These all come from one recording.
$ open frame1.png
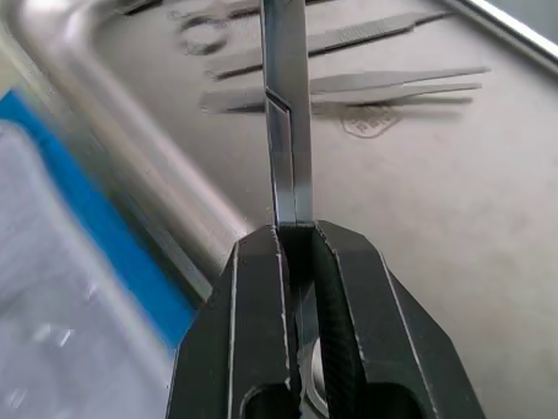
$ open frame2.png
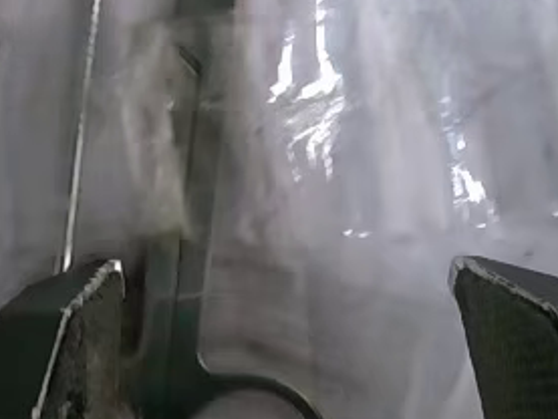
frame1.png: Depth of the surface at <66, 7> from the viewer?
21.2 centimeters
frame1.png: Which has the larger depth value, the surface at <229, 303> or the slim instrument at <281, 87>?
the slim instrument at <281, 87>
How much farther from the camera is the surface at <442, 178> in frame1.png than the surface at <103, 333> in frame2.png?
10.0 centimeters
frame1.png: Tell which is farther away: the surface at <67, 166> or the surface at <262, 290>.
the surface at <67, 166>
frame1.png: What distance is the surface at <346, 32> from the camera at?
22.7 centimeters
